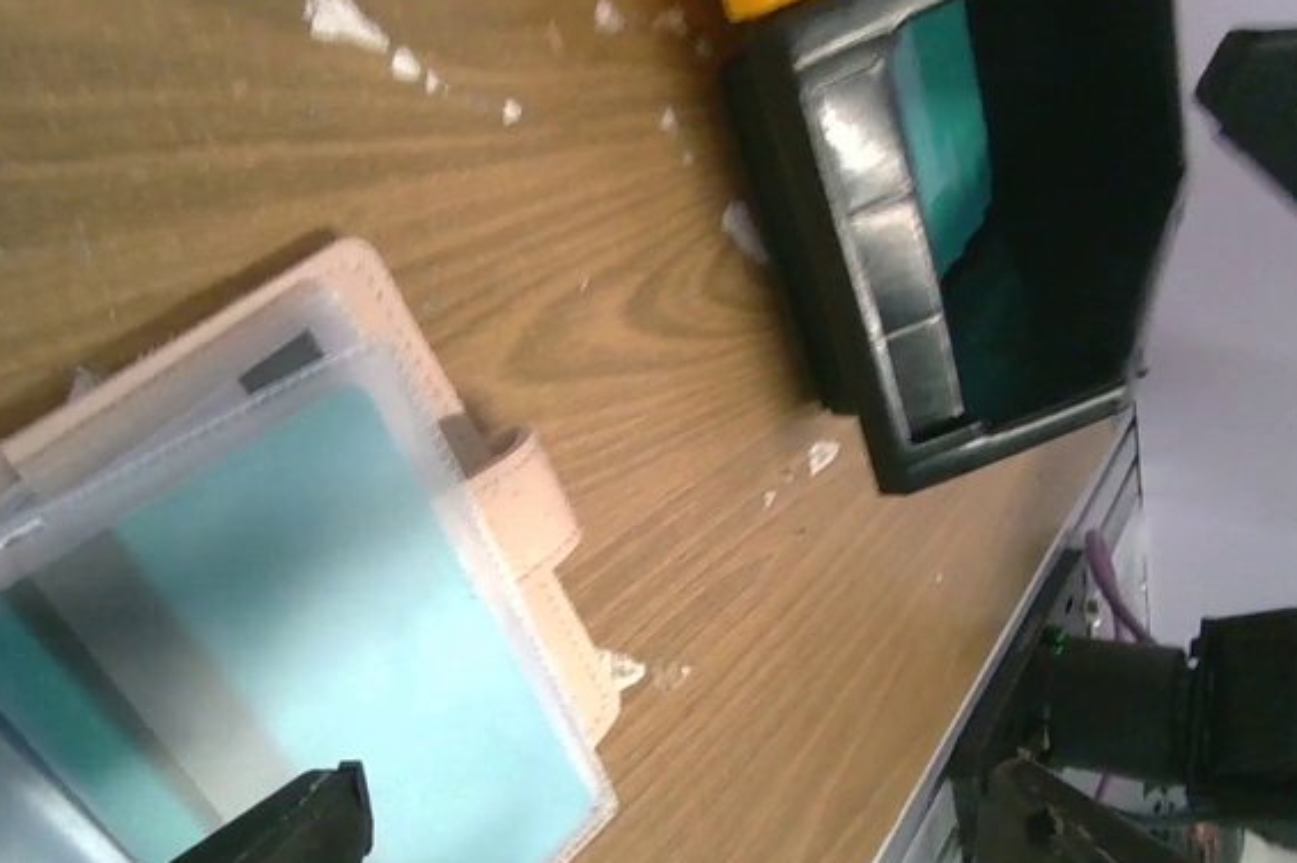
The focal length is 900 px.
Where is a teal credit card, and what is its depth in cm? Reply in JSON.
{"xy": [283, 616], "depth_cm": 12.0}
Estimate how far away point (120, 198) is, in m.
0.11
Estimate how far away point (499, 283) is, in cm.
16.2
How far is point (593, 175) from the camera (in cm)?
18.2
